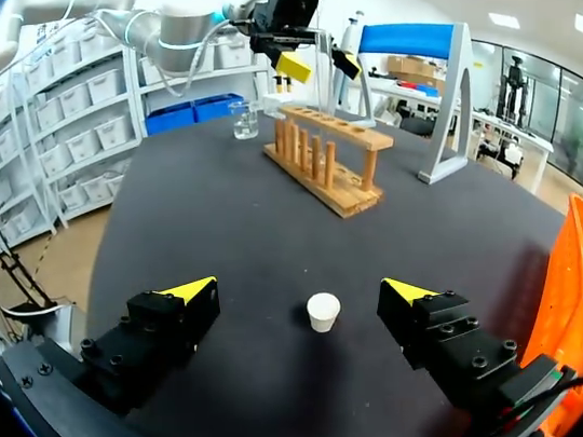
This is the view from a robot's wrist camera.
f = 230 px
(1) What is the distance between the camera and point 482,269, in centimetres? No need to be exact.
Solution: 17 centimetres
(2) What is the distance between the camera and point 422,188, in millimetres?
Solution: 297 millimetres
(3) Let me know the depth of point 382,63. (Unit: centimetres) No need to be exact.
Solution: 265 centimetres
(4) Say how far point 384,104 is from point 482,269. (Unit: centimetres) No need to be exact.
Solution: 345 centimetres
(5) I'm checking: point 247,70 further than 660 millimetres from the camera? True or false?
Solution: true
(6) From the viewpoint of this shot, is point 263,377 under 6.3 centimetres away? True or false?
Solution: false
